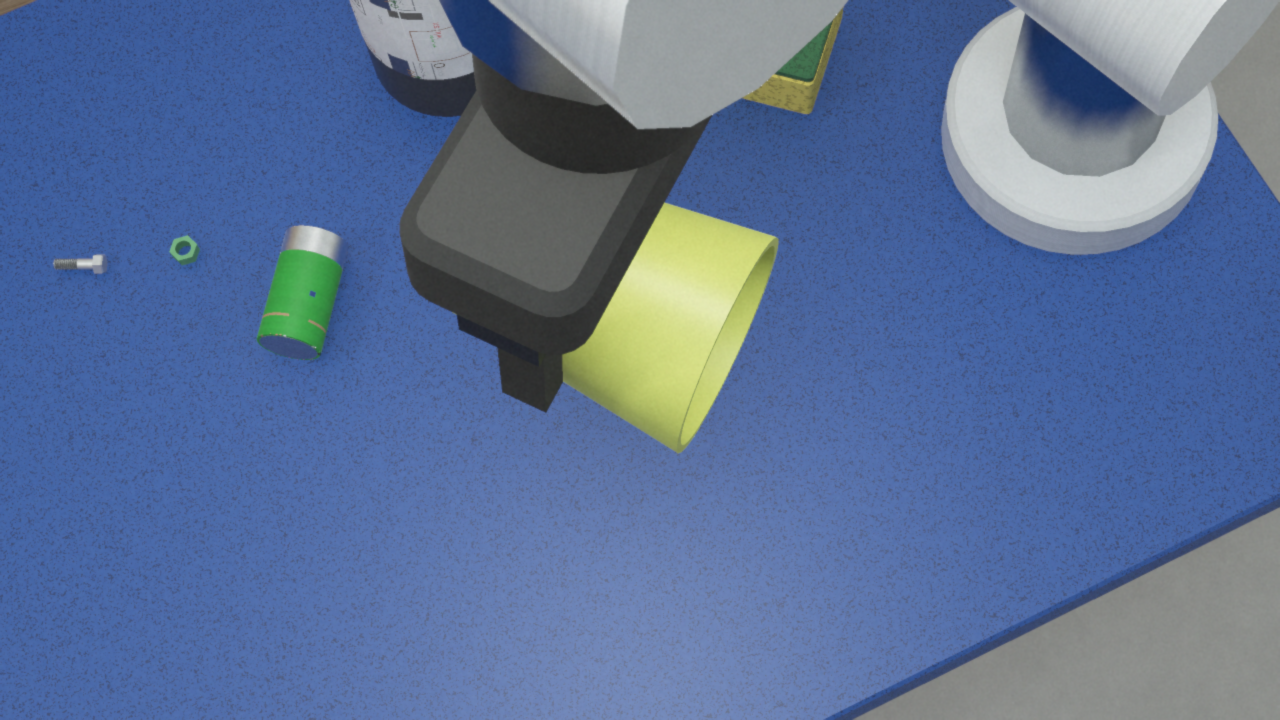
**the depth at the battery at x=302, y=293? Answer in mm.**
957 mm

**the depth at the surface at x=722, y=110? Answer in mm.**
1019 mm

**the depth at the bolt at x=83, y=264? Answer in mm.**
997 mm

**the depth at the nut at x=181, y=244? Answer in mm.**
1003 mm

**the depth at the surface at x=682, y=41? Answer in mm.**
370 mm

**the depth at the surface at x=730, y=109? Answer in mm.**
1019 mm

